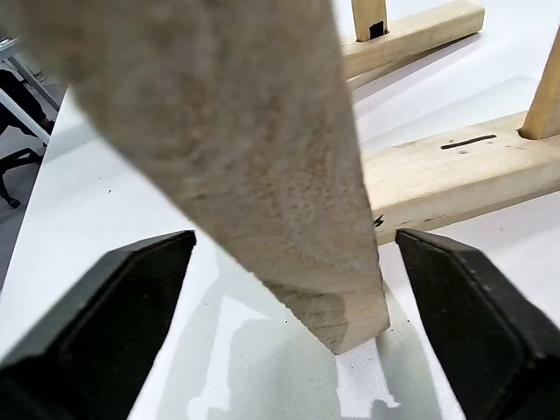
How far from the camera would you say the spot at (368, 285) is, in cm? It's 8.7 centimetres away.
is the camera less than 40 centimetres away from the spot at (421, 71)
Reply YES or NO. YES
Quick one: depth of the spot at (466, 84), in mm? It's roughly 187 millimetres from the lens.
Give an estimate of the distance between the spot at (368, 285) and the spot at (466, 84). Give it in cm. Just about 18.4 centimetres.
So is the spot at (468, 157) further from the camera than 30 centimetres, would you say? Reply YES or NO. NO
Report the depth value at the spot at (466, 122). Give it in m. Close to 0.165 metres.
